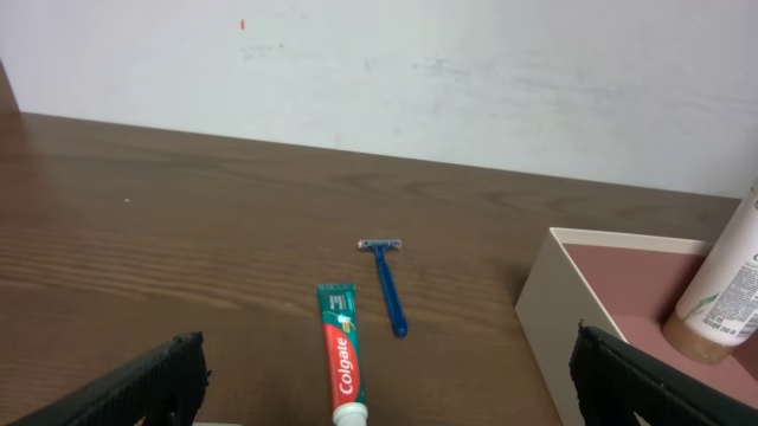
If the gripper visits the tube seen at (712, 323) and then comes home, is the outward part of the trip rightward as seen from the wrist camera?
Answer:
yes
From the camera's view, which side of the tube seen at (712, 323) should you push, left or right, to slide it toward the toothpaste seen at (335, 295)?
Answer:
right
